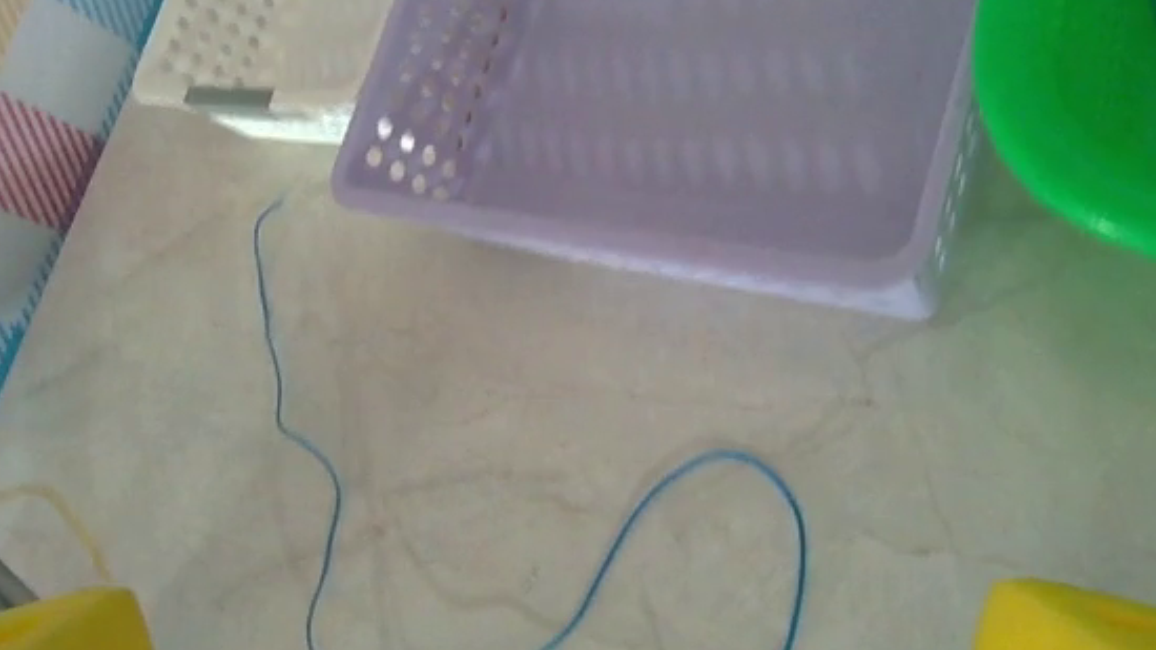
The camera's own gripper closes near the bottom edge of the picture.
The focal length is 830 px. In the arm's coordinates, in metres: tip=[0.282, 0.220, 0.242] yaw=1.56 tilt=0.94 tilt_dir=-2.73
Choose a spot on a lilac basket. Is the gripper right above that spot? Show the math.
Lilac basket: pixel (673, 45)
Where the gripper would land: (892, 628)
Gap right in the picture ~ -0.058 m
Gap up in the picture ~ 0.259 m
Picture right, in the arm's axes = (cos(yaw), sin(yaw)) = (cos(1.56), sin(1.56)) = (0.011, 1.000)
Picture up, in the arm's axes = (-sin(yaw), cos(yaw)) = (-1.000, 0.011)
Move = gap right * picture right + gap up * picture up = -0.058 * (0.011, 1.000) + 0.259 * (-1.000, 0.011) = (-0.260, -0.055) m
Goal = tip + move = (0.282, 0.220) + (-0.260, -0.055) = (0.022, 0.165) m
Length of the move = sqrt((-0.260)**2 + (-0.055)**2) = 0.266 m
Lined up (within 0.02 m)? 0.266 >= 0.02, so no
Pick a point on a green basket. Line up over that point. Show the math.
Green basket: pixel (1104, 102)
Where the gripper would land: (892, 628)
Gap right in the picture ~ 0.092 m
Gap up in the picture ~ 0.154 m
Picture right, in the arm's axes = (cos(yaw), sin(yaw)) = (cos(1.56), sin(1.56)) = (0.011, 1.000)
Picture up, in the arm's axes = (-sin(yaw), cos(yaw)) = (-1.000, 0.011)
Move = gap right * picture right + gap up * picture up = 0.092 * (0.011, 1.000) + 0.154 * (-1.000, 0.011) = (-0.153, 0.094) m
Goal = tip + move = (0.282, 0.220) + (-0.153, 0.094) = (0.129, 0.314) m
Length of the move = sqrt((-0.153)**2 + 0.094**2) = 0.180 m
Lined up before moving (within 0.02 m)? 0.180 >= 0.02, so no
